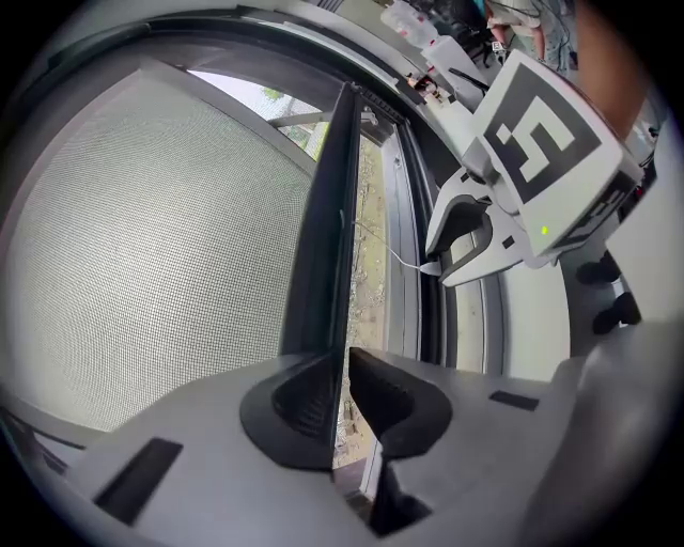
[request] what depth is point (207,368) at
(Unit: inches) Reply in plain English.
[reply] The distance between the lens and point (207,368) is 9 inches.
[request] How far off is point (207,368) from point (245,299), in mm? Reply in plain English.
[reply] The distance of point (245,299) from point (207,368) is about 161 millimeters.
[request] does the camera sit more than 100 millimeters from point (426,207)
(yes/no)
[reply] yes
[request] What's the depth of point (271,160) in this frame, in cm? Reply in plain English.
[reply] Point (271,160) is at a depth of 40 centimeters.
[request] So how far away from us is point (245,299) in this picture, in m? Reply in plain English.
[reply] The depth of point (245,299) is 0.32 meters.
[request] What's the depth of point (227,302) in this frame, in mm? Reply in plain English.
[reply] From the lens, point (227,302) is about 288 millimeters away.
